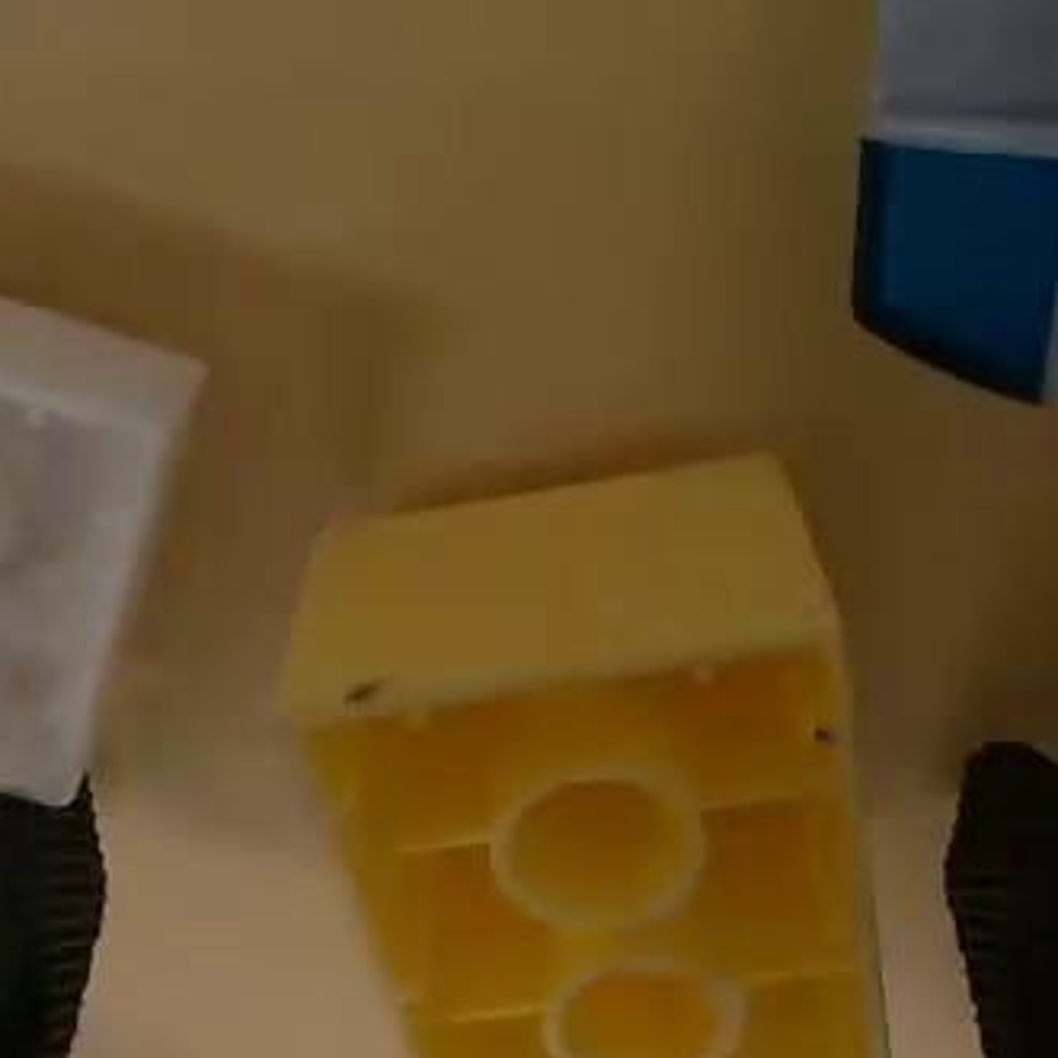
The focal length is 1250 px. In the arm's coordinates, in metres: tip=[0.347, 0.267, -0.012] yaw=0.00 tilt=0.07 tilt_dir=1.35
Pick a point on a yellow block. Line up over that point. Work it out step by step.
Yellow block: pixel (570, 711)
Going straight down, the gripper lands at: (529, 822)
Offset right in the image ≈ 0.002 m
Offset up in the image ≈ 0.021 m
Image right, in the arm's axes = (cos(yaw), sin(yaw)) = (cos(0.00), sin(0.00)) = (1.000, 0.000)
Image up, in the arm's axes = (-sin(yaw), cos(yaw)) = (0.000, 1.000)
Move = offset right × image right + offset up × image up = 0.002 × (1.000, 0.000) + 0.021 × (0.000, 1.000) = (0.002, 0.021) m
New position = tip + move = (0.347, 0.267) + (0.002, 0.021) = (0.349, 0.288) m
Distance to move = √(0.002² + 0.021²) = 0.021 m
Lined up already (within 0.02 m)? 0.021 ≥ 0.02, so no
